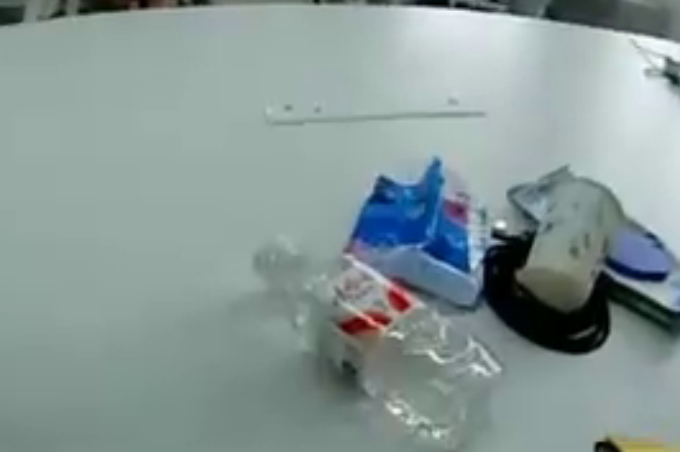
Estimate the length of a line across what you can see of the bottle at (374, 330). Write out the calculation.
True size ≈ 5.8 cm
Endpoints: (341, 370), (407, 292)
Size in the image = √((407 - 341)² + (370 - 292)²) = 102 px
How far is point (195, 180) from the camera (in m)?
0.496
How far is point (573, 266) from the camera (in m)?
0.334
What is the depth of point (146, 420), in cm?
28.5
